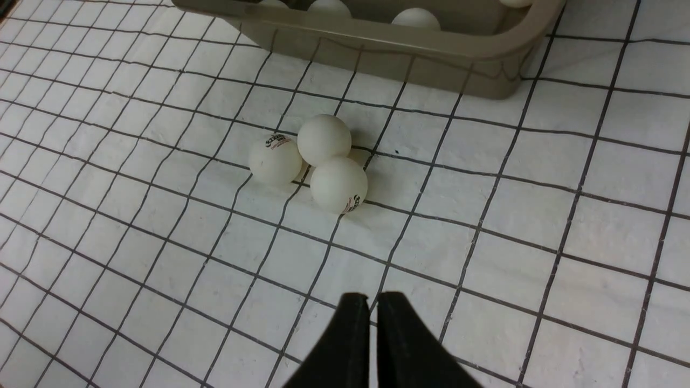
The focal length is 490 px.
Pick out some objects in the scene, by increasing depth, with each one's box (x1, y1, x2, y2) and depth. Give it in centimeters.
1. gray plastic bin: [172, 0, 564, 99]; 26.1 cm
2. white ping pong ball: [310, 157, 368, 214]; 32.6 cm
3. white ping pong ball: [297, 114, 352, 167]; 34.7 cm
4. white ping pong ball: [392, 8, 440, 30]; 35.1 cm
5. white ping pong ball: [249, 134, 302, 185]; 35.5 cm

